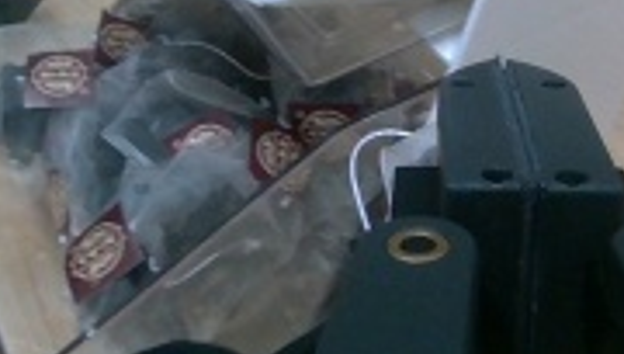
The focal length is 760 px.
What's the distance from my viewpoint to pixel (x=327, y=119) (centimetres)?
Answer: about 20.2 cm
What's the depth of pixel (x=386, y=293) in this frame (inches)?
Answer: about 2.7 in
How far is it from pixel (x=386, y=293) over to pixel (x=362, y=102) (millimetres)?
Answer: about 140 mm
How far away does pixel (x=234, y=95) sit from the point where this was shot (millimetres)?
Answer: about 210 mm
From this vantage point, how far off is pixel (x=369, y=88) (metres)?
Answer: about 0.205 m
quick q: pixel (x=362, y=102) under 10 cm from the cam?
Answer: no
